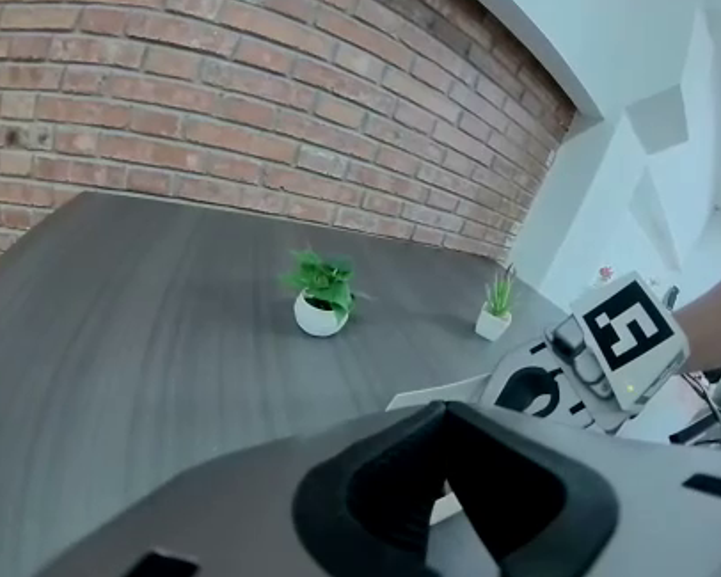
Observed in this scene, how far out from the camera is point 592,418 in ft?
0.47

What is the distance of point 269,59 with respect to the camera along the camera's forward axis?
43.6 cm

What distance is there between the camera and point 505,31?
18.23 inches

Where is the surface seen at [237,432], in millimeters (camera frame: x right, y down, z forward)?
(-101, 112, 203)

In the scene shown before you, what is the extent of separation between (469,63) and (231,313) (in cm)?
75.3

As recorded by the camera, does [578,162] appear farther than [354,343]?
Yes

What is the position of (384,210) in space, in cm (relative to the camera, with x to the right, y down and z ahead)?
(5.8, -20.6, 69.3)

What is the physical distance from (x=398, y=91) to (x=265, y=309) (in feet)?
1.80

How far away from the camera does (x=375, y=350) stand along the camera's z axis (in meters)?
0.33

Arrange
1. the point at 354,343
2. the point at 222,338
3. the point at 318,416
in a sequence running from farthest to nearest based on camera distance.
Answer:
the point at 354,343
the point at 222,338
the point at 318,416

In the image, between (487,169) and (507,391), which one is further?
(487,169)

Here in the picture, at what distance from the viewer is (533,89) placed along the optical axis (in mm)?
579

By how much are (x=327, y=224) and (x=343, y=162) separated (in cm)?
15.6

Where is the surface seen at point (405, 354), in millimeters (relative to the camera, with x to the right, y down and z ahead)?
(55, 84, 336)

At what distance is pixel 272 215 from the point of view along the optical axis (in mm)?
619

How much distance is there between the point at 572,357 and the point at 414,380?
17.6 cm

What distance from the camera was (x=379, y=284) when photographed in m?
0.48

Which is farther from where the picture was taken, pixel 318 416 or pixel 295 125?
pixel 295 125

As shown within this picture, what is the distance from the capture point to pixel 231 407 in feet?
0.72

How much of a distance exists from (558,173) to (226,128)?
1013 mm

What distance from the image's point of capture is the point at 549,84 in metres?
0.58

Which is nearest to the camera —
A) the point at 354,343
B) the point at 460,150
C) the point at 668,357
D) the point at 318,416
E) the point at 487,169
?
the point at 668,357

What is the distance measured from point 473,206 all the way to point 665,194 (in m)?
1.67
